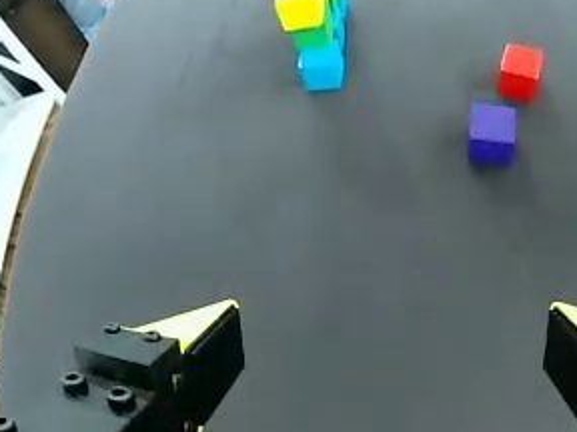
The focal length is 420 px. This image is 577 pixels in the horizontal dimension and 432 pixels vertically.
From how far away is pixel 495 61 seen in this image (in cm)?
29.8

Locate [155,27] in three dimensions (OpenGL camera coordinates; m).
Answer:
(-0.172, 0.217, -0.459)

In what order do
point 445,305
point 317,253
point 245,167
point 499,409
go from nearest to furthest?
1. point 499,409
2. point 445,305
3. point 317,253
4. point 245,167

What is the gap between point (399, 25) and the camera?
1.132 feet

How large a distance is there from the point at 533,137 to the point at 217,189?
0.802 feet

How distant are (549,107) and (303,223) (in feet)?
0.678

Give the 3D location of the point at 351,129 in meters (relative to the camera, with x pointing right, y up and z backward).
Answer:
(0.048, 0.066, -0.314)

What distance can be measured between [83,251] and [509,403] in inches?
13.82

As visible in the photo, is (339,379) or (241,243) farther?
(241,243)

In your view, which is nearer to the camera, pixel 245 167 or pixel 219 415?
pixel 219 415

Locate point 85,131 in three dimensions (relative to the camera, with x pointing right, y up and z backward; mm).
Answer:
(-226, 82, -417)

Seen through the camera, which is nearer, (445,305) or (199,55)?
(445,305)

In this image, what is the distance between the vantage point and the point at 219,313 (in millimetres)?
105

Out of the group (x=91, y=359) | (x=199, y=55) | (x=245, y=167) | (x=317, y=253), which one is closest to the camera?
(x=91, y=359)

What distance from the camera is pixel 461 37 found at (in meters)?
0.319

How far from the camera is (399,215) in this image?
0.276 m

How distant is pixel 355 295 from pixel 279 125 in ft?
0.499

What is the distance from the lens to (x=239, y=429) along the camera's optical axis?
0.831 ft

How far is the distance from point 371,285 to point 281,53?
23.1cm

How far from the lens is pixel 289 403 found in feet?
0.822

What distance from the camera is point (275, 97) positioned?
13.82 inches

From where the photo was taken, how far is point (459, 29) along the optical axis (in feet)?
1.060

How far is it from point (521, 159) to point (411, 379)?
0.553 ft
